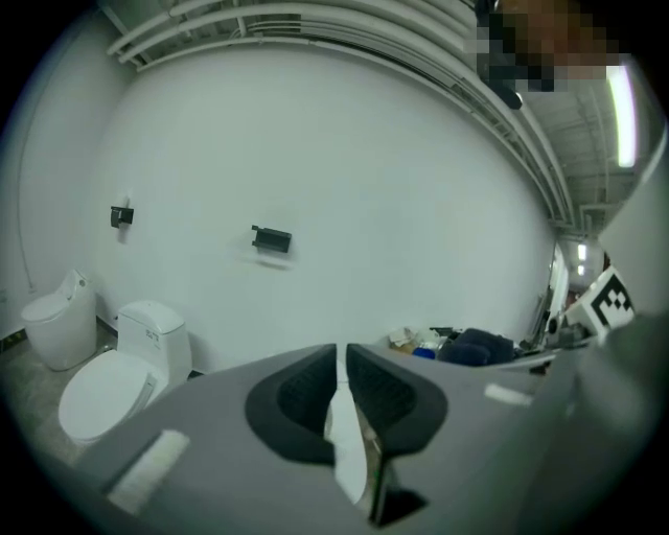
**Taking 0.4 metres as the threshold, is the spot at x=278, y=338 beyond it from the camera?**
yes

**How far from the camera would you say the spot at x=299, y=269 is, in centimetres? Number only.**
79.9

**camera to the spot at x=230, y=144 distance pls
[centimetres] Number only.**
62.5

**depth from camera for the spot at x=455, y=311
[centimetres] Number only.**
102.5

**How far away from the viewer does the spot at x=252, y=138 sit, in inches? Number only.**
25.3

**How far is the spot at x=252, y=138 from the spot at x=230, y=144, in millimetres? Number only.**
129

